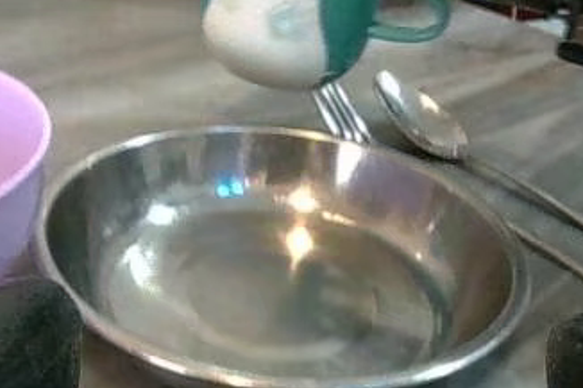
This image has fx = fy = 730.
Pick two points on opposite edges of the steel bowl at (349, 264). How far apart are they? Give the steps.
True size ~ 15.1 cm
Endpoints: (43, 264), (526, 264)
Apparent size = 526 - 43 = 483 px
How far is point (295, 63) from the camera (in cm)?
29.8
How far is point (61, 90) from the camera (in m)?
0.39
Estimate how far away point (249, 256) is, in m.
0.27
